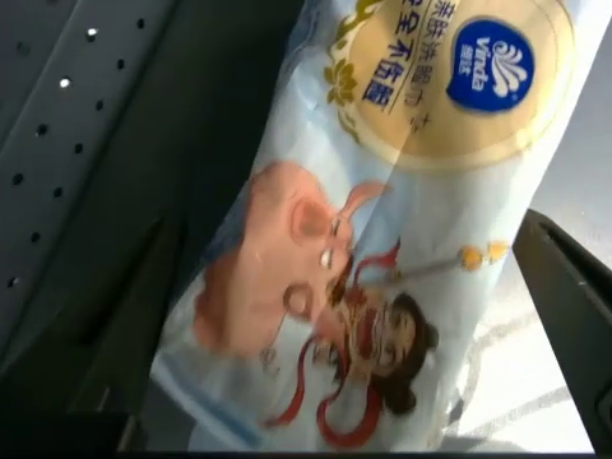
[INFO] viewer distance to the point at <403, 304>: 3.7 inches.
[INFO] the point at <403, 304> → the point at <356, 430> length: 1.2 inches.
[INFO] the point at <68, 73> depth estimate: 8.8 inches.
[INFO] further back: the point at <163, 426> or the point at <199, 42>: The point at <199, 42>.
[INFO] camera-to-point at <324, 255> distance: 3.9 inches.
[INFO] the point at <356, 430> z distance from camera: 3.6 inches.
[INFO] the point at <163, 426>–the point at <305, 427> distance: 5.3 inches.
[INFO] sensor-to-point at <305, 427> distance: 3.7 inches.
